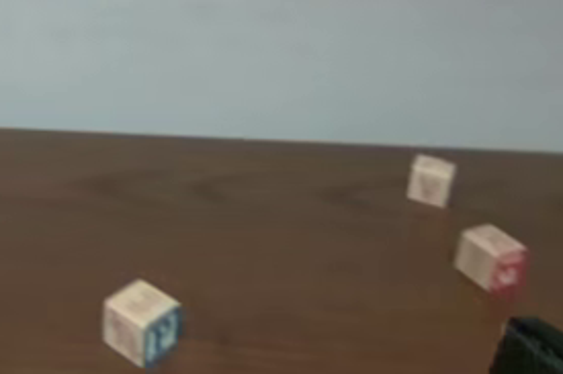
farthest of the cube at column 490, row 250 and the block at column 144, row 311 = The cube.
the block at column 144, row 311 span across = 4.7 centimetres.
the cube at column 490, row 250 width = 4.6 centimetres.
